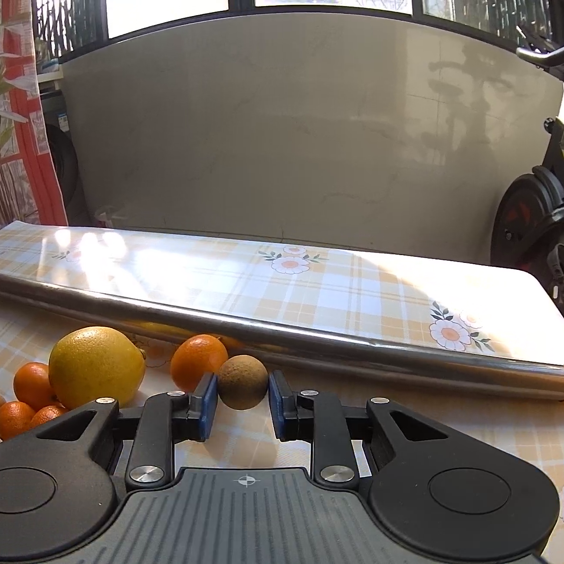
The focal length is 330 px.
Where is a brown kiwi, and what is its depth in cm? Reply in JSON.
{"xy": [241, 376], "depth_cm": 13.1}
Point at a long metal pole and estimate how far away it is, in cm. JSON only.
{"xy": [280, 343], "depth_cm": 21.7}
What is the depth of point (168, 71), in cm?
113.6
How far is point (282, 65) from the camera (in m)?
1.012
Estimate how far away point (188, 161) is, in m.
1.370
